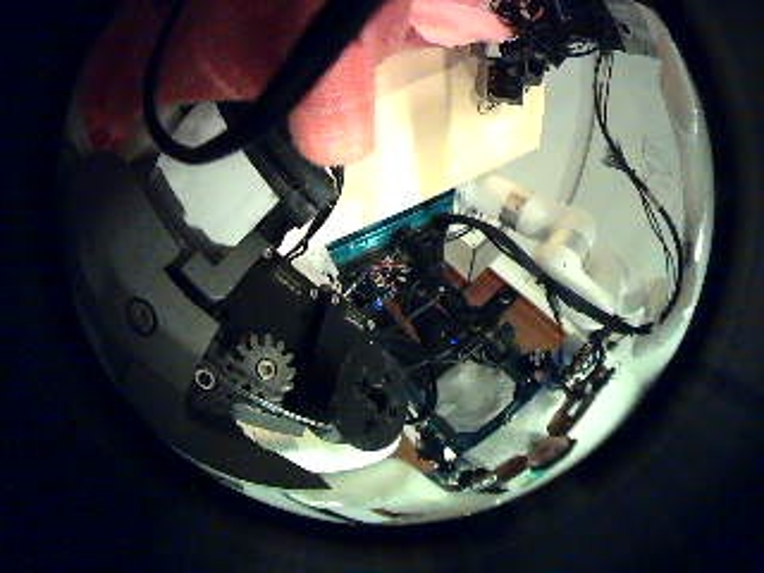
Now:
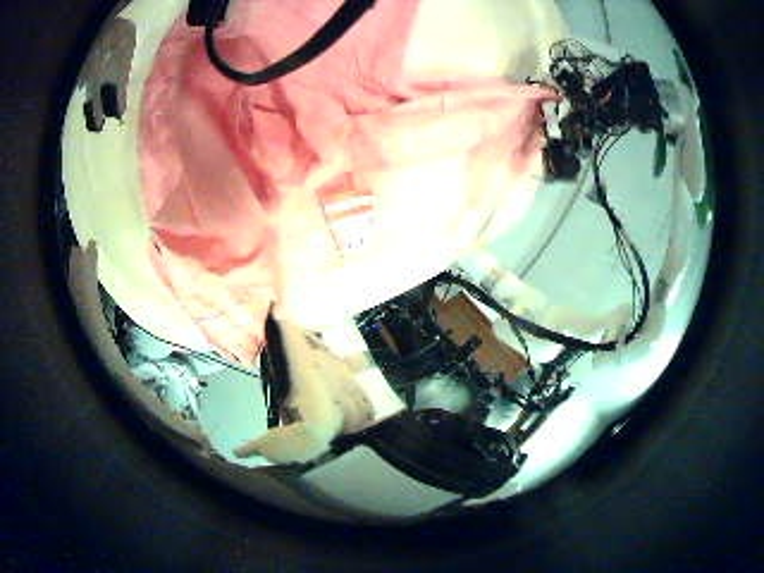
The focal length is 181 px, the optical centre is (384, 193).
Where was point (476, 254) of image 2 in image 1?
[484, 178]
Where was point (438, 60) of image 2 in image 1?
out of view
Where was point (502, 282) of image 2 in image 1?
[529, 208]
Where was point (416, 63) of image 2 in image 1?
out of view
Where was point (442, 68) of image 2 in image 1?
out of view
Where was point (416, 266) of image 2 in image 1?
[381, 163]
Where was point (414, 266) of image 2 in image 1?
[376, 160]
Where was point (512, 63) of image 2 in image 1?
out of view
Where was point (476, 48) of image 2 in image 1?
out of view
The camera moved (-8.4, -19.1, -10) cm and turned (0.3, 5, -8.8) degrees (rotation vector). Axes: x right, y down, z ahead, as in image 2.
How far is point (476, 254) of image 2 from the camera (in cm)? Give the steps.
Same point in image 1: (484, 178)
Lens distortion: too large to triangulate
Depth: about 51.5 cm
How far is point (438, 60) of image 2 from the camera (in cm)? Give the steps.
Same point in image 1: out of view, so can't triangulate
Depth: about 15.5 cm
